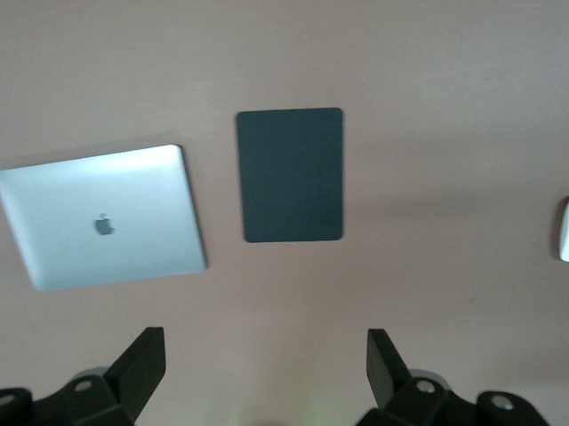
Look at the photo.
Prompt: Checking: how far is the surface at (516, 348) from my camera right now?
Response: 61.7 cm

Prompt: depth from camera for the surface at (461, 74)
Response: 50.1 cm

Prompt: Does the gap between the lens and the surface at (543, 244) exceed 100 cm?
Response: no

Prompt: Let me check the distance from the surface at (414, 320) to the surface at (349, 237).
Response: 19.8 cm

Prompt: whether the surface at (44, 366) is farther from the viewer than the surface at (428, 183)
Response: yes

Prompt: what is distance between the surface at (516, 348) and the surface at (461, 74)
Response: 48.9 cm

